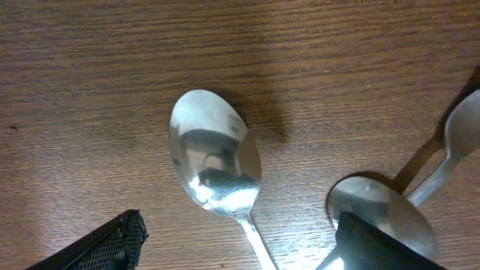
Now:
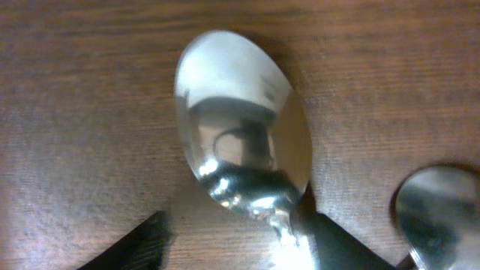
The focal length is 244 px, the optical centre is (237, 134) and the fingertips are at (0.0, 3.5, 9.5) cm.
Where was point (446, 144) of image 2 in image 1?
[359, 161]
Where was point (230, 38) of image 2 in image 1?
[206, 96]
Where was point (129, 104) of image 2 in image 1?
[137, 139]
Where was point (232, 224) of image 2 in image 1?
[213, 222]
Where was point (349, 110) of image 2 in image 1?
[290, 139]
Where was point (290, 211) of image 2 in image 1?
[250, 210]
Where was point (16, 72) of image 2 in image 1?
[58, 121]
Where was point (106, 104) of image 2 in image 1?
[121, 140]
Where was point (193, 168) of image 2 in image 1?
[182, 182]
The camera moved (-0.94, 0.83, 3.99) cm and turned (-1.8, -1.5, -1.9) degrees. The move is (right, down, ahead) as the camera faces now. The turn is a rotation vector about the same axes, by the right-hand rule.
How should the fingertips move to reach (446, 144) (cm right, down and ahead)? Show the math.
Same point in image 1: (359, 161)
Lens distortion: small
Without the rotation = (359, 161) rotated by (1.8, 1.5, 1.9) degrees = (366, 158)
Parallax in x = 366 - 446 = -80 px
Pixels from centre = 366 - 237 = 129 px
Depth = (focal length · move right - pixels from centre · move ahead) / parallax = (244 · (-0.94) - 129 · 3.99) / (-80) = (-229.36 - 514.71) / (-80) = -744.07 / (-80) = 9.3 cm
Right of the camera = (x - centre x) · depth / focal length = (446 - 237) · 9.3 / 244 = 8.0 cm
Down from the camera = (y - centre y) · depth / focal length = (144 - 134) · 9.3 / 244 = 0.4 cm
Offset = (right, down, depth) - fingertips = (8.0, 0.4, 9.3) - (0.0, 3.5, 9.5) = (8.0, -3.1, -0.2) cm
Between the fingers? no
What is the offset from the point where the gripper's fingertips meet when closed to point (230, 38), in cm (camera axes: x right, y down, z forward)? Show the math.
Same point in image 1: (206, 96)
Lens distortion: small
Without the rotation = (206, 96) rotated by (1.8, 1.5, 1.9) degrees = (214, 87)
Parallax in y = 87 - 38 = 49 px
Pixels from centre = 87 - 134 = -47 px
Depth = (focal length · move down - pixels from centre · move ahead) / parallax = (244 · 0.83 - (-47) · 3.99) / 49 = (202.52 - (-187.53)) / 49 = 390.05 / 49 = 8.0 cm
Right of the camera = (x - centre x) · depth / focal length = (230 - 237) · 8.0 / 244 = -0.2 cm
Down from the camera = (y - centre y) · depth / focal length = (38 - 134) · 8.0 / 244 = -3.1 cm
Offset = (right, down, depth) - fingertips = (-0.2, -3.1, 8.0) - (0.0, 3.5, 9.5) = (-0.2, -6.6, -1.5) cm
Between the fingers? no
